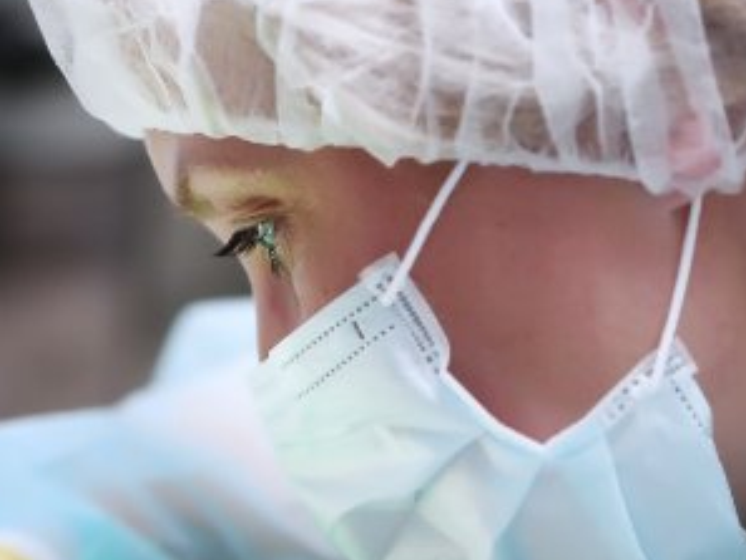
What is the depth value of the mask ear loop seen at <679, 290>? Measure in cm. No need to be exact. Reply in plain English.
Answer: The mask ear loop seen at <679, 290> appears at a camera distance of 68 cm.
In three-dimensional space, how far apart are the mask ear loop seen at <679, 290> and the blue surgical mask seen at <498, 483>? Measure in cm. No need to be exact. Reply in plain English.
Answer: Measured in 3D, the distance from the mask ear loop seen at <679, 290> to the blue surgical mask seen at <498, 483> is 6 cm.
